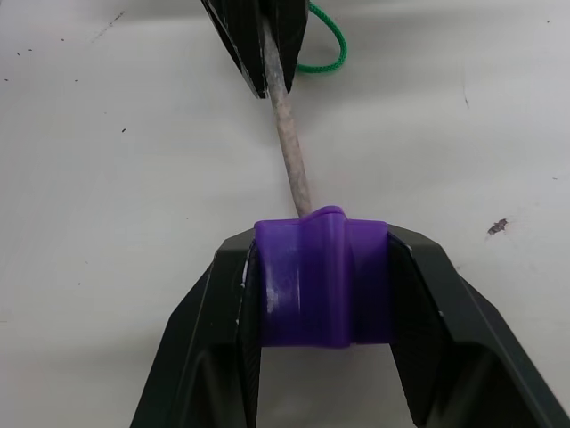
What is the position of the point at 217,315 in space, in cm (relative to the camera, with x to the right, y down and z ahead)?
(-1.2, 1.9, 6.3)

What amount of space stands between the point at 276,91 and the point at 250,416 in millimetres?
80

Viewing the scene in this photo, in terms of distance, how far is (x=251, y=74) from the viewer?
98 mm

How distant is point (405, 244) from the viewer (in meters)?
0.075

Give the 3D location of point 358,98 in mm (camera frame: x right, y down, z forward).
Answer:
(26, -40, 125)

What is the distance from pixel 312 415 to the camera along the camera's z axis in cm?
7.2

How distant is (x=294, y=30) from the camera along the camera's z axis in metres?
0.092

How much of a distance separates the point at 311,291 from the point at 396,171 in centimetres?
6.0

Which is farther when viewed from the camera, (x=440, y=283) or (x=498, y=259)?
(x=498, y=259)

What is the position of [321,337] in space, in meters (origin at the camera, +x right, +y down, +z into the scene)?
(0.008, 0.027, 0.074)

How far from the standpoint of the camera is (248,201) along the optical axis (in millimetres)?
111

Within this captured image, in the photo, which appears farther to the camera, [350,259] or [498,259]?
[498,259]

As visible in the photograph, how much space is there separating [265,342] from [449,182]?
0.081 metres

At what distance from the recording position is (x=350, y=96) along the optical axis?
12.5 centimetres

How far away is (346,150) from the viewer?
0.118 metres

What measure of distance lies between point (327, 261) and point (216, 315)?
2.6 centimetres

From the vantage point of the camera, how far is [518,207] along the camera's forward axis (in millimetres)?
114

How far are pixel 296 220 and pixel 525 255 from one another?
0.256 ft

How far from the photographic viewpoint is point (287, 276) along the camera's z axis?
7.9 cm
